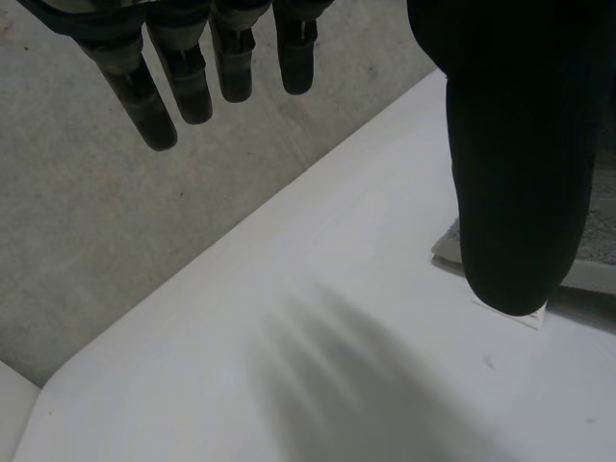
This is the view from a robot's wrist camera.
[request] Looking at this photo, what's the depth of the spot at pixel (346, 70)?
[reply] 69.8 cm
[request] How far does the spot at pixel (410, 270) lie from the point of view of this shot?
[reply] 31.2 cm
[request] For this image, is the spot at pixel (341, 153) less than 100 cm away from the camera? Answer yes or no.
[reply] yes
